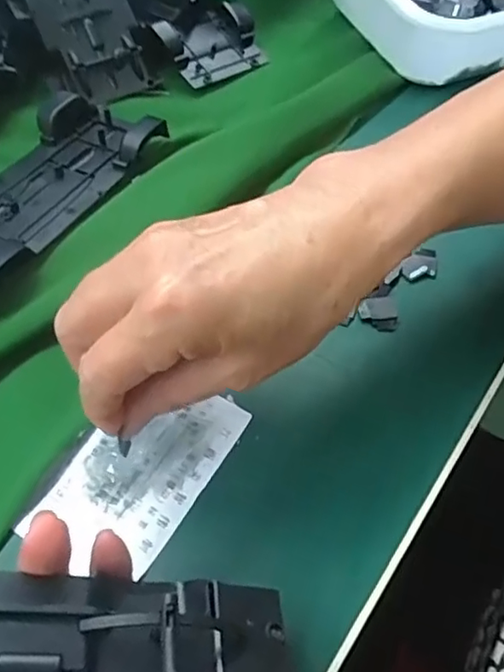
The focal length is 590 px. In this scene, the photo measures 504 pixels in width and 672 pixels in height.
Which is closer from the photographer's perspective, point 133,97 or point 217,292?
point 217,292

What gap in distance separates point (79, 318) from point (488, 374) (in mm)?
195

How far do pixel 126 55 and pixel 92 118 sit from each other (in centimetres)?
5.6

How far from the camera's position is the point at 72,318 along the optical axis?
213 millimetres

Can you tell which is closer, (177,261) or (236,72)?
(177,261)

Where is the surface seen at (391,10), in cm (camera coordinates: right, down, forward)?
(8.8, -20.7, 37.2)

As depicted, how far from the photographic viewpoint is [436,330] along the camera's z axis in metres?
0.308

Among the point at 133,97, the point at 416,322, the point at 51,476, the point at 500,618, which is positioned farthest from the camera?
the point at 133,97

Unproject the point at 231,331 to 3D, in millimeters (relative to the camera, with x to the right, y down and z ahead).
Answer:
(-7, -2, 194)

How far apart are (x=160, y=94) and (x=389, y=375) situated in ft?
0.851

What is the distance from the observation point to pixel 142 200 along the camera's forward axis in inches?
13.15

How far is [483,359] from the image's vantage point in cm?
29.8

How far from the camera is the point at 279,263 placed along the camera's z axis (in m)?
0.198

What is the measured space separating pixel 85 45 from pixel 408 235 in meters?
0.296

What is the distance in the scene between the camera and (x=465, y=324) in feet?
1.012

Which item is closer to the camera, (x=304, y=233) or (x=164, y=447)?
(x=304, y=233)

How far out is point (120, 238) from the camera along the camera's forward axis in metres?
0.318

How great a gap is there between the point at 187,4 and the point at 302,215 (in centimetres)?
30.7

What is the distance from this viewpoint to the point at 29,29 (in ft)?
1.258

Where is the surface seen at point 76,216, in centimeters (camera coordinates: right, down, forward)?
(-9.9, -6.8, 32.3)

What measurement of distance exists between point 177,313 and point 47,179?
0.203m

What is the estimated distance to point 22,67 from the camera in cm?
38.9

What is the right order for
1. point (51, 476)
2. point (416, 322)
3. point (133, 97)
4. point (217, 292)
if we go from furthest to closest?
point (133, 97), point (416, 322), point (51, 476), point (217, 292)
